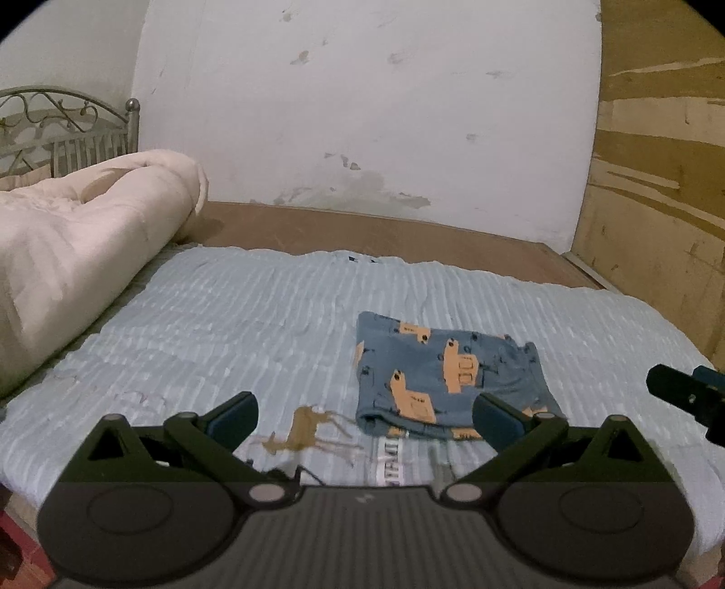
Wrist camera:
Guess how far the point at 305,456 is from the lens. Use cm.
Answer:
Roughly 25.5 centimetres.
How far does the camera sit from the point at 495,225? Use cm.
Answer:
The point at 495,225 sits about 140.2 centimetres away.
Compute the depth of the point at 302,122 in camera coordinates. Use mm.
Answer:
Approximately 1266 millimetres.
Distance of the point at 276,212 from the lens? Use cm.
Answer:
About 129.1 centimetres from the camera.
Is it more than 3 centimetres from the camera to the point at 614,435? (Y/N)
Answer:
Y
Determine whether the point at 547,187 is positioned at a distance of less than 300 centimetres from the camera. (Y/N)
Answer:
Y
